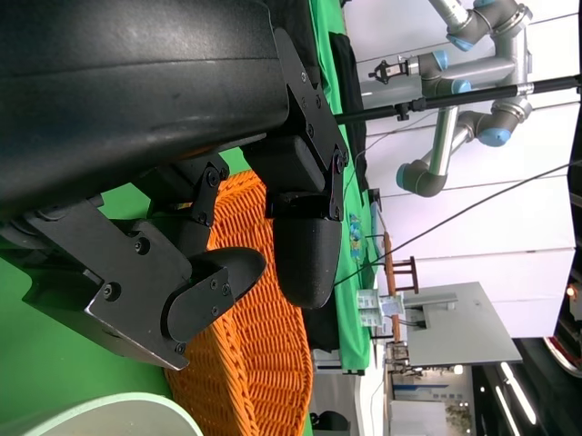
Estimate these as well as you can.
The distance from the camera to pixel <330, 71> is 0.92 m.
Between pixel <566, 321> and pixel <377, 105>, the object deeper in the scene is pixel <566, 321>.
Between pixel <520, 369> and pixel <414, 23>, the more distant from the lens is pixel <520, 369>.
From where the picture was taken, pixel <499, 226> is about 1.93 m away.
